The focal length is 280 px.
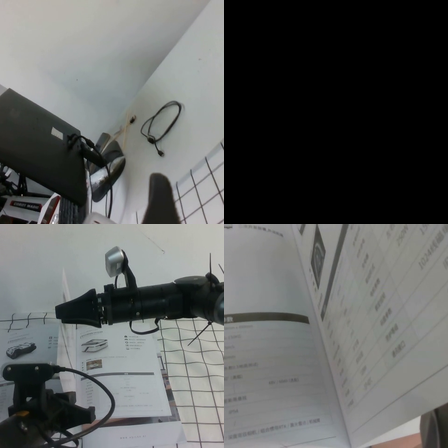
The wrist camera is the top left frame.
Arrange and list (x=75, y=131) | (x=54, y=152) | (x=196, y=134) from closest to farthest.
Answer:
(x=196, y=134) → (x=54, y=152) → (x=75, y=131)

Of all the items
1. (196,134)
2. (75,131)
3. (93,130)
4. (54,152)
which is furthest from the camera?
(93,130)

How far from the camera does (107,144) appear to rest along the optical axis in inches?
41.16

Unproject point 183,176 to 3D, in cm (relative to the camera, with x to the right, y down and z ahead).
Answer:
(14.1, 12.7, 55.4)

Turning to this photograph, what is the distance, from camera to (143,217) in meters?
0.594

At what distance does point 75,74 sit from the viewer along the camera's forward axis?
140.3 cm

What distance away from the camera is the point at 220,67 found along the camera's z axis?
0.675 m

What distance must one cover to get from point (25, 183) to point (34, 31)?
1811 millimetres

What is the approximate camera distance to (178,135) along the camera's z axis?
667 millimetres

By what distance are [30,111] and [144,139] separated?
1.244 feet

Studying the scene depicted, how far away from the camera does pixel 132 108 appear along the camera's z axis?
106.1cm

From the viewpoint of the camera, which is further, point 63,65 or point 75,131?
point 63,65

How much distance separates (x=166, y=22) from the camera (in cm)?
121.7

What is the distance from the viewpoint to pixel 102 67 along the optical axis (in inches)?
53.87

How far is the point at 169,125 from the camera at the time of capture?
2.395ft

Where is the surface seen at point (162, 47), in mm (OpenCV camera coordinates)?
(229, -288, 1283)

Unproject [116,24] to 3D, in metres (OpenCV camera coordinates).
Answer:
(0.017, -0.378, 1.242)

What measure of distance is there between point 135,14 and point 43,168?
2.687 ft

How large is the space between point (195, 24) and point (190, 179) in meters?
0.645

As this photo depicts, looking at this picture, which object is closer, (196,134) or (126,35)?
(196,134)

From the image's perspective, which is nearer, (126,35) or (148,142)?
(148,142)

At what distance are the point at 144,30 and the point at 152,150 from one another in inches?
27.05

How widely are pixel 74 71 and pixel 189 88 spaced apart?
0.763m
